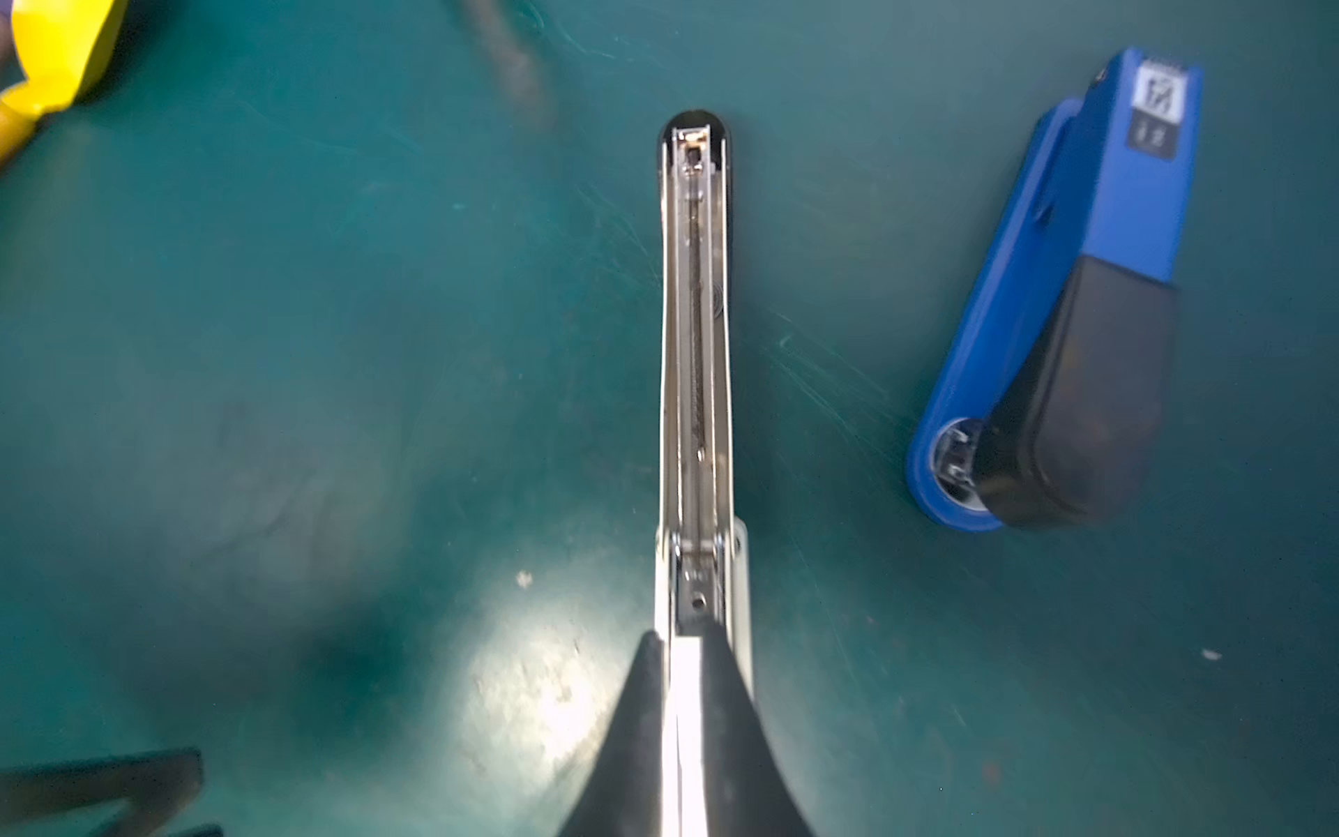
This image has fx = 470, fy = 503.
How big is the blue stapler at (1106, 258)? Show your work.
Physical size ~ 14.0 cm
Edges: (1002, 523), (1183, 65)
Size in the image = sqrt((1183 - 1002)**2 + (523 - 65)**2) = 492 px
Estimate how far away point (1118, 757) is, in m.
0.145
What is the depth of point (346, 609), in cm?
18.3
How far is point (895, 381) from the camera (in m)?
0.171
